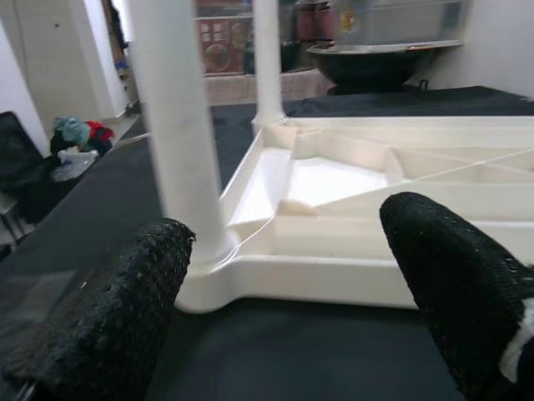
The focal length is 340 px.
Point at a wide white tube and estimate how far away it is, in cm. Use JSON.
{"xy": [168, 58], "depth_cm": 16.1}
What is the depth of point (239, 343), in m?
0.200
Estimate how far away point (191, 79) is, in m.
0.169
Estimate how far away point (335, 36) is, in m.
1.036
